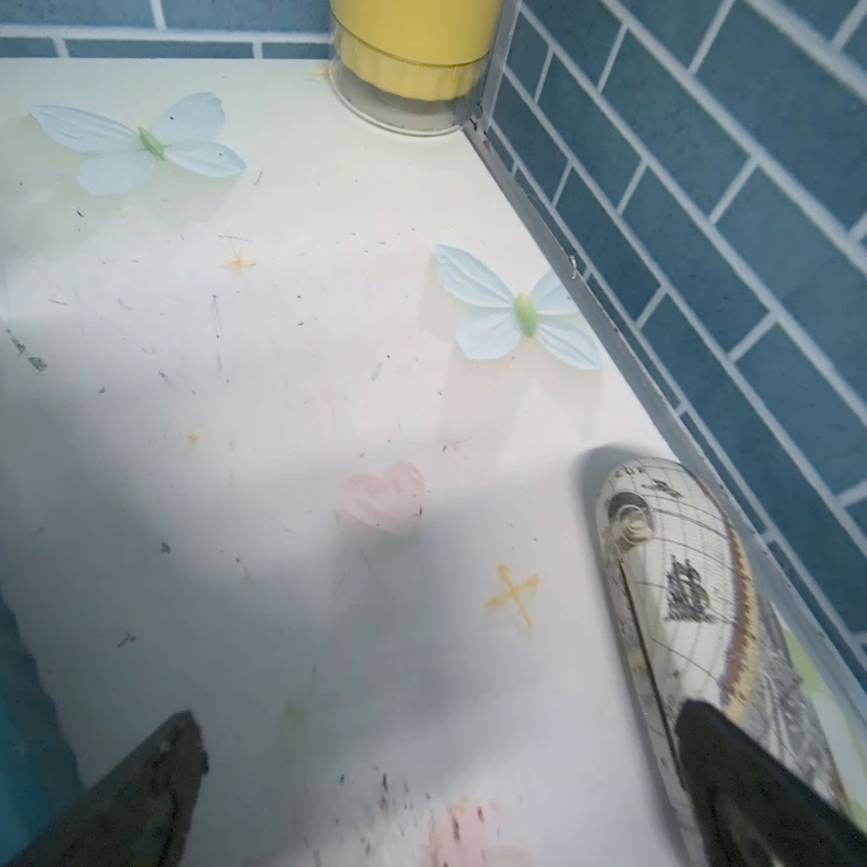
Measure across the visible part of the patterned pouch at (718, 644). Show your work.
Physical size ≈ 6.1 cm
Edges: (632, 676), (779, 622)
Size in the image = √((779 - 632)² + (676 - 622)²) = 157 px
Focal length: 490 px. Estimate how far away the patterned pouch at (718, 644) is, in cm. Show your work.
Depth = focal length × physical size / size in the image = 490 × 6.1 / 157 = 19.0 cm
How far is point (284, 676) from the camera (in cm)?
17.1
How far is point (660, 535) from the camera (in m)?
0.199
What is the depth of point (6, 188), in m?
0.252
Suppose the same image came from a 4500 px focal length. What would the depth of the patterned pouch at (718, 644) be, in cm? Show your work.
Depth = focal length × physical size / size in the image = 4500 × 6.1 / 157 = 174.8 cm
